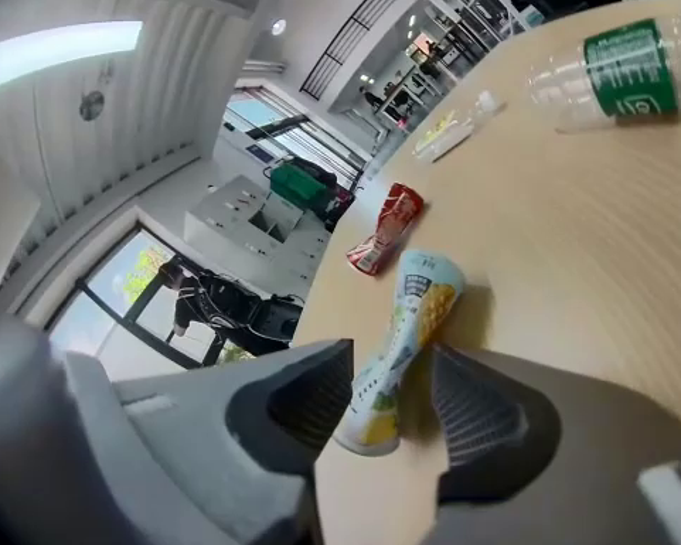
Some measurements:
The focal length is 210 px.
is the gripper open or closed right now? it's open, with a gap between its two dark fingers.
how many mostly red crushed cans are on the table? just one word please one
How much distance separates the camera from the spot at pixel (255, 155)? 3183 millimeters
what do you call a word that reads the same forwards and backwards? a palindrome
Along the viewing direction, how far away is the crushed can at (404, 334)? 128 millimeters
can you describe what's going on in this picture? a gripper with dark ridged fingers is reaching toward crushed drink containers on a light wooden table, with clear plastic bottles further along. behind it is a bright, white-walled room with big windows, and someone in dark clothes is off to the left. the whole view is tilted.
